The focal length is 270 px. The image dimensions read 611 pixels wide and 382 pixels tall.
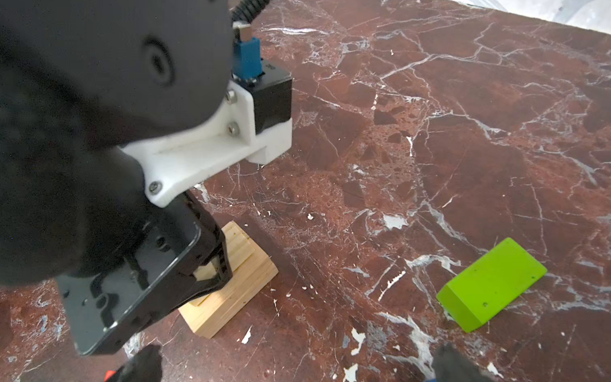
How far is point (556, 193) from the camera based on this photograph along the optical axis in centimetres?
25.3

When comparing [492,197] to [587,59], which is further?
[587,59]

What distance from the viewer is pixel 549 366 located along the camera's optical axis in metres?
0.18

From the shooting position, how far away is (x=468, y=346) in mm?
196

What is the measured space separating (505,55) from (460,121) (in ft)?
0.43

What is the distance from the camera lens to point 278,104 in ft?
0.48

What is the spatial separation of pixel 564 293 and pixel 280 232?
0.23 m

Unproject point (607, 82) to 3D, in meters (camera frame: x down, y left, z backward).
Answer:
(-0.110, -0.329, -0.318)

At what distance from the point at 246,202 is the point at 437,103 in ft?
0.81

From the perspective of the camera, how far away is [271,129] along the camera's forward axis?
15.2cm

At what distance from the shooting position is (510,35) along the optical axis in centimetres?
38.6

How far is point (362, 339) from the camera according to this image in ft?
0.67

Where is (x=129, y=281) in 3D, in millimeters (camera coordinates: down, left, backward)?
(36, 75, -112)

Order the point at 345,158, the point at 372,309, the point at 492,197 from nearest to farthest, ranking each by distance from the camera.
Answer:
the point at 372,309 → the point at 492,197 → the point at 345,158

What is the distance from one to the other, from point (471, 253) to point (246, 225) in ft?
0.67

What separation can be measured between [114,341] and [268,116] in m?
0.12

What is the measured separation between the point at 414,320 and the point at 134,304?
19.0 cm

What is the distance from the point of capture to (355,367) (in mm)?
196

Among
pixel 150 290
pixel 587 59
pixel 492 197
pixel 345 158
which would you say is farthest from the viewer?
pixel 587 59

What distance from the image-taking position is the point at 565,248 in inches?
8.89

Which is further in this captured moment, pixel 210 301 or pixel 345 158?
pixel 345 158

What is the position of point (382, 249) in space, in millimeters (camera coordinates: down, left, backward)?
(49, -67, -243)

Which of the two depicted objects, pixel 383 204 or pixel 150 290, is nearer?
pixel 150 290
